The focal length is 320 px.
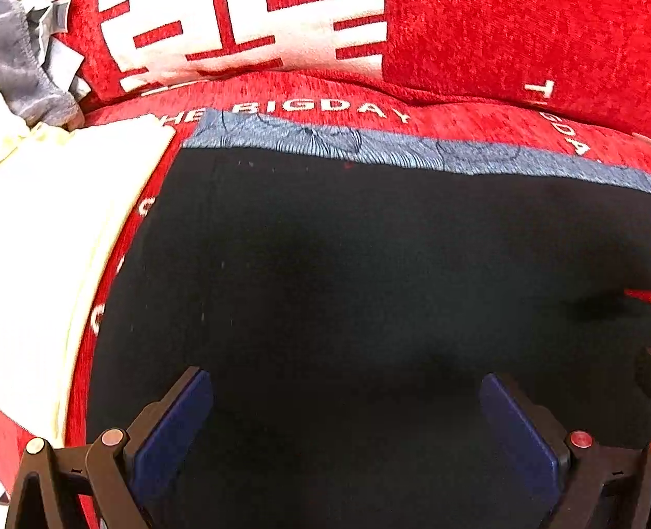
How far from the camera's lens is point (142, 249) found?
0.566 ft

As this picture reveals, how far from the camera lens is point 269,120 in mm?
243

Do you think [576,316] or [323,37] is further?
[323,37]

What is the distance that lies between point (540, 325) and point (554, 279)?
0.035 meters

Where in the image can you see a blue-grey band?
(393,152)

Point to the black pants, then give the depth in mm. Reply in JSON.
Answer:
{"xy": [342, 275], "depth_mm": 162}

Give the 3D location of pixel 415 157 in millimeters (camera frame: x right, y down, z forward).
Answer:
(66, -81, 224)

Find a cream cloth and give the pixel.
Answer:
(32, 245)

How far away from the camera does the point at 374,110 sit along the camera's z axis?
30.2cm

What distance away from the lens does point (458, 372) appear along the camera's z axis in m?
0.127

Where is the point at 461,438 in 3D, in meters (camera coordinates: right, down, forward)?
(0.056, 0.073, 0.112)

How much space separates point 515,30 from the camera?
22.1 centimetres

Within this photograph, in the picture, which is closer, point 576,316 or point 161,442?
point 161,442

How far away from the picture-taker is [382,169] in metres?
0.216

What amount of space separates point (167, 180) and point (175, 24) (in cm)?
24.5

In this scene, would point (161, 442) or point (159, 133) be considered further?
point (159, 133)

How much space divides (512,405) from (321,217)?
0.465 ft

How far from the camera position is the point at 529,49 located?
232 mm

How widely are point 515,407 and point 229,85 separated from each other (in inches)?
15.78

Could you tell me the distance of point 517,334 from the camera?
13.5cm
